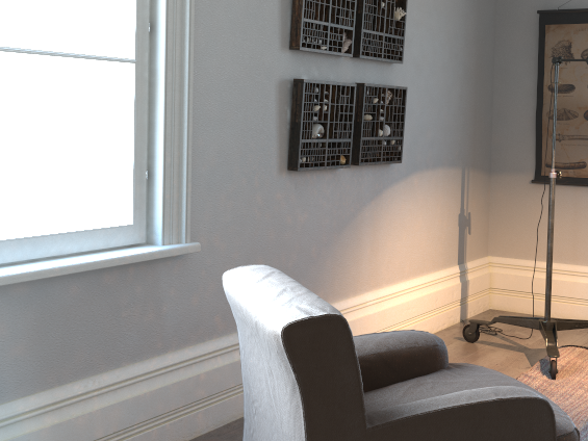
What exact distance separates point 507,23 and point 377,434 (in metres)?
4.32

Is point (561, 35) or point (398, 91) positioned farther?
point (561, 35)

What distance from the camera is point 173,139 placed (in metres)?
3.49

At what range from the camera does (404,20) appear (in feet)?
15.9

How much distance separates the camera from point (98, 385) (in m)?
3.28

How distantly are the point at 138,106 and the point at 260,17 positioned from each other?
797 mm

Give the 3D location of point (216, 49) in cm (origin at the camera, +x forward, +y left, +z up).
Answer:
(369, 31, 69)

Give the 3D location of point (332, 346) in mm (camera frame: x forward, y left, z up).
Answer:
(2280, -95, -308)

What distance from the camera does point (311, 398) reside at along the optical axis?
90.0 inches

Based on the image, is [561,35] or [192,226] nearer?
[192,226]

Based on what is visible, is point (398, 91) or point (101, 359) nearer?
point (101, 359)

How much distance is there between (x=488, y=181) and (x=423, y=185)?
1013 millimetres

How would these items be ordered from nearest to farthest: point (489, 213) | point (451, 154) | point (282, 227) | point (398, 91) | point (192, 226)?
point (192, 226), point (282, 227), point (398, 91), point (451, 154), point (489, 213)

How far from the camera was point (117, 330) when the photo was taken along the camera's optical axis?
133 inches

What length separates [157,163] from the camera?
3.48m

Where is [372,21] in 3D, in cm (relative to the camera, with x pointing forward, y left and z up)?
(457, -39, 100)

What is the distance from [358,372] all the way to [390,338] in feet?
2.58

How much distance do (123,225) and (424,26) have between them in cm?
252

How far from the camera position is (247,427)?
9.76ft

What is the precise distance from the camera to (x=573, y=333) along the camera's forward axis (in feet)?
18.3

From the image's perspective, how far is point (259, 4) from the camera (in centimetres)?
390

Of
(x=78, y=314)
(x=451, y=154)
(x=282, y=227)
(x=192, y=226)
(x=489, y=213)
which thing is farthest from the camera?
(x=489, y=213)

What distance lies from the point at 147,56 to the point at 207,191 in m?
0.61
